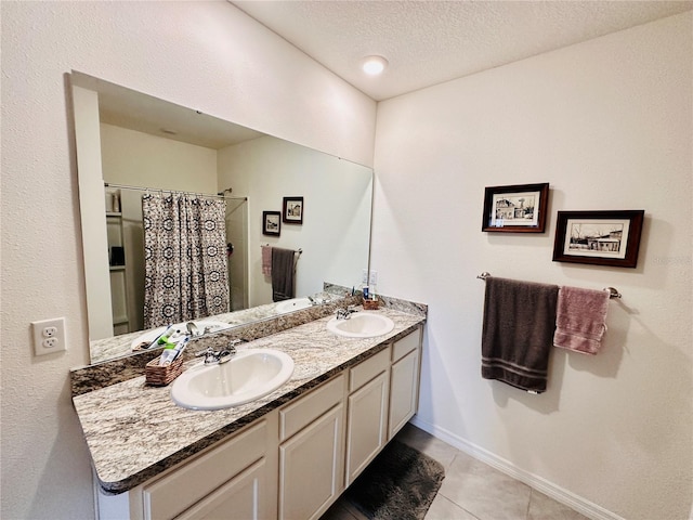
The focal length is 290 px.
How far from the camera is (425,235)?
2.10m

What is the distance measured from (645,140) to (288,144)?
180 centimetres

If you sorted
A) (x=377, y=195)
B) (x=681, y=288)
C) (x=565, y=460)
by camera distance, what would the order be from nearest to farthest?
(x=681, y=288) → (x=565, y=460) → (x=377, y=195)

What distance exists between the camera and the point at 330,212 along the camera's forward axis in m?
2.16

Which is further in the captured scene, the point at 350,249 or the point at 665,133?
the point at 350,249

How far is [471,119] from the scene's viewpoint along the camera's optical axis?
1.86 metres

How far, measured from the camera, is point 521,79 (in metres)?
1.68

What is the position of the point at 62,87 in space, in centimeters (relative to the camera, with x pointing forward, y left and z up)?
(97, 95, 58)

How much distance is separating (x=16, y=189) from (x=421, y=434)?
2.57 meters

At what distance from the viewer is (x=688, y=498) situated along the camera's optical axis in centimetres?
135

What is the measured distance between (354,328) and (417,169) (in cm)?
124

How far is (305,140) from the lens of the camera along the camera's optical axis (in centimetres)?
180

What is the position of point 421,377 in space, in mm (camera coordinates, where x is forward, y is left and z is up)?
(2211, -575, -897)

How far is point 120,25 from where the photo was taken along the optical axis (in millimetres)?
1053

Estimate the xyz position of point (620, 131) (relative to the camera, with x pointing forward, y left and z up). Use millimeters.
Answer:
(1421, -1347, 630)

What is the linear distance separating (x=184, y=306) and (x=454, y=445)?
203 centimetres

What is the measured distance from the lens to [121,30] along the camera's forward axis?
1.06 metres

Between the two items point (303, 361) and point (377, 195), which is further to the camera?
point (377, 195)

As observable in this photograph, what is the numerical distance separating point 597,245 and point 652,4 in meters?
1.05

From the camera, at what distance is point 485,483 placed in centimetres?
178

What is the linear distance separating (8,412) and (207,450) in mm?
666

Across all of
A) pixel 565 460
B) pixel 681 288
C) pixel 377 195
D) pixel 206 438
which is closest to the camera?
pixel 206 438

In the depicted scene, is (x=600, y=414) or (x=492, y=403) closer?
(x=600, y=414)
